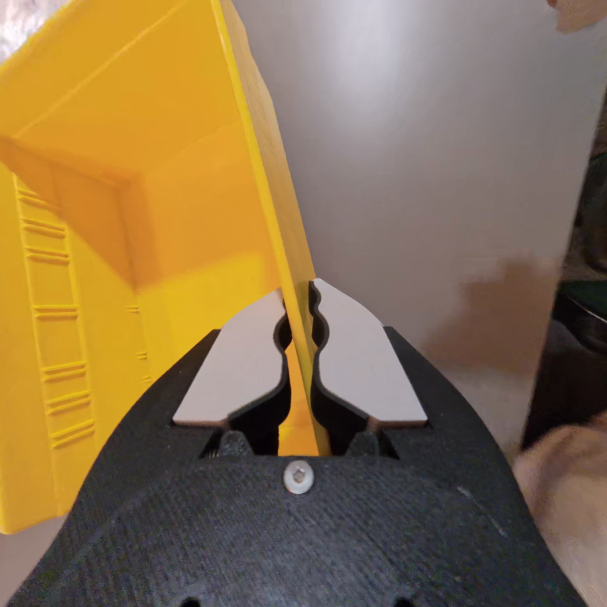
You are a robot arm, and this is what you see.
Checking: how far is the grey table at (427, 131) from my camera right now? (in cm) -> 20.7 centimeters
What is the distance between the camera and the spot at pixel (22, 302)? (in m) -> 0.177 meters
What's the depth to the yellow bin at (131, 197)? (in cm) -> 24.9 centimeters
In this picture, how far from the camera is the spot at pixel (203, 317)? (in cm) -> 22.5 centimeters
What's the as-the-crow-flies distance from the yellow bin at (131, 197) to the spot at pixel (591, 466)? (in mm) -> 463 millimeters
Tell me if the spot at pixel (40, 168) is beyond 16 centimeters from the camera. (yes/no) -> yes
